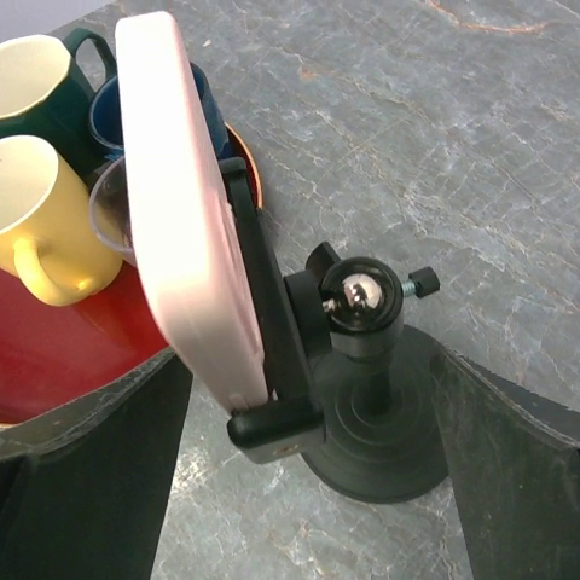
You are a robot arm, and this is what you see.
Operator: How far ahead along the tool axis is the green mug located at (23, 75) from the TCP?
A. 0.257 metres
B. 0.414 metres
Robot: A
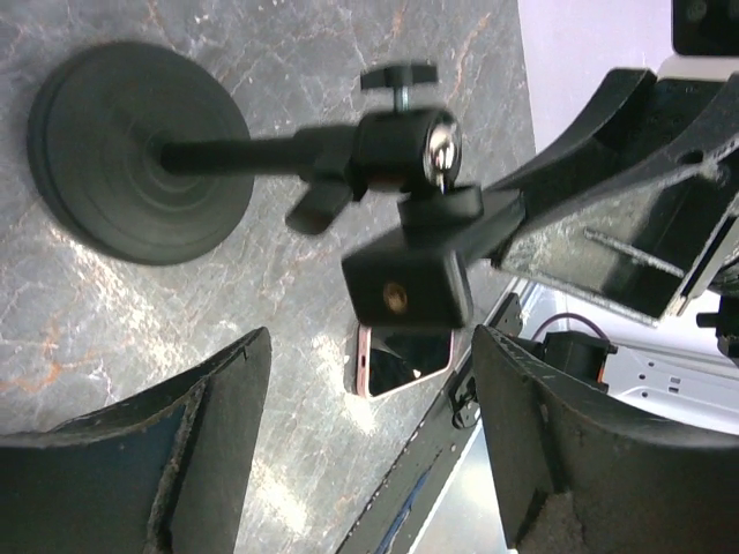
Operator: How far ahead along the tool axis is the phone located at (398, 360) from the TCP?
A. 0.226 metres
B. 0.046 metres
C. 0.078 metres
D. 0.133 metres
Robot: D
